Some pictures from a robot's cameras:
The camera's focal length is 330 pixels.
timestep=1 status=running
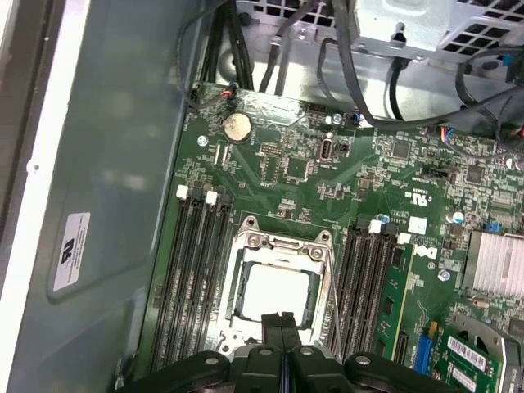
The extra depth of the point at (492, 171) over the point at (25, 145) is fifteen centimetres.
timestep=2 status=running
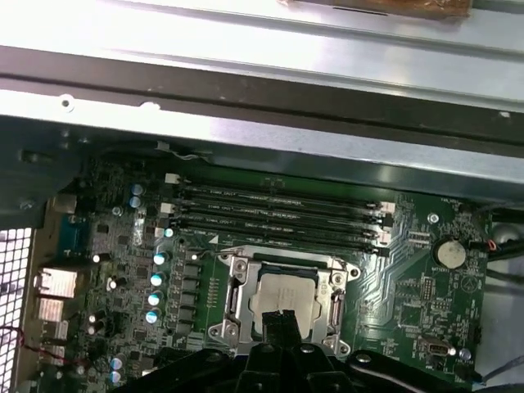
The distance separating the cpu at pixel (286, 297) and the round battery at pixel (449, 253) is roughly twelve centimetres.
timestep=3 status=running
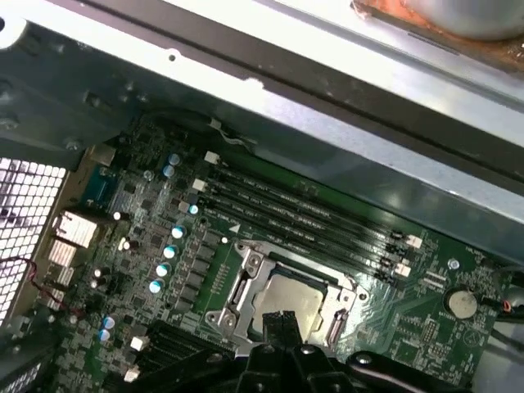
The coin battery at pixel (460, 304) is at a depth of twenty-three centimetres.
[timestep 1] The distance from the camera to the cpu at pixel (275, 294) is twenty-three centimetres.
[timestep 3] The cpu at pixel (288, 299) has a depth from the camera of twenty-two centimetres.
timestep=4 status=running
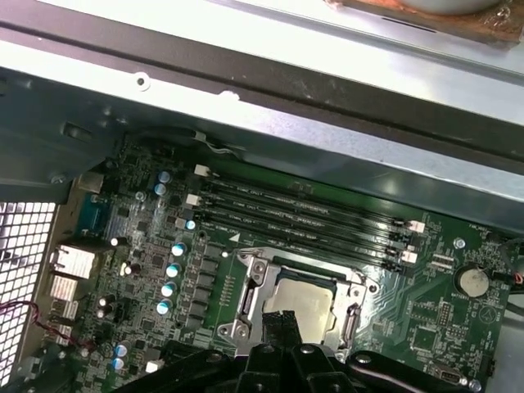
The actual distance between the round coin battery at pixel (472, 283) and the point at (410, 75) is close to sixteen centimetres.
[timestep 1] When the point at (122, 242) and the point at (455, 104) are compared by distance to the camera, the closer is the point at (122, 242).
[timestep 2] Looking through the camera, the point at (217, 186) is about twenty-three centimetres away.
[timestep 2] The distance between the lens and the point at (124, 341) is twenty-three centimetres.
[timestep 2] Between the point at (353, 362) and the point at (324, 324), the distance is thirteen centimetres.
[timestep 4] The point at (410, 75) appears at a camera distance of twenty-six centimetres.
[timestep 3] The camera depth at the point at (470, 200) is eight centimetres.
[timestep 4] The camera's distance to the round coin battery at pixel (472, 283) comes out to twenty-two centimetres.
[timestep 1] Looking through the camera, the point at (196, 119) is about twenty-four centimetres away.
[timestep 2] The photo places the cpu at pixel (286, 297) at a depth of twenty-three centimetres.
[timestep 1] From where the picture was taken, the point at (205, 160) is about twenty-four centimetres away.
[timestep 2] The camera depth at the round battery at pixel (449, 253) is twenty-three centimetres.
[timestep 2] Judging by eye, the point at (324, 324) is twenty-three centimetres from the camera.
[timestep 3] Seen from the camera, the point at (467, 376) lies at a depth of twenty-three centimetres.
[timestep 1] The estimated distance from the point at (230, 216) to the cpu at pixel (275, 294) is seven centimetres.
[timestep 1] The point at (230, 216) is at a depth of twenty-four centimetres.
